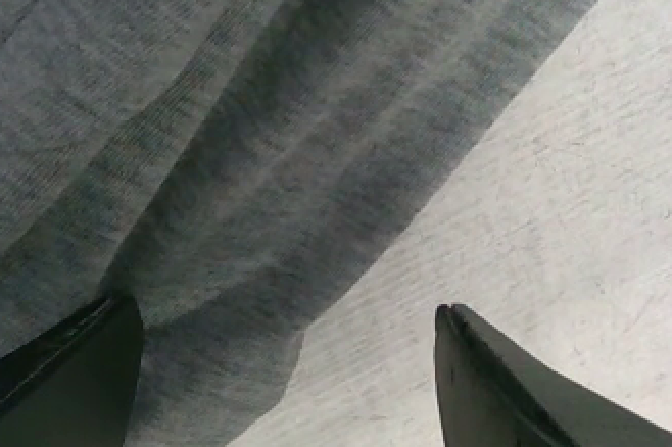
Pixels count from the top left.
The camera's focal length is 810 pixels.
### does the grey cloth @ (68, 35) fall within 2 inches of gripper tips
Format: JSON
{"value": false}

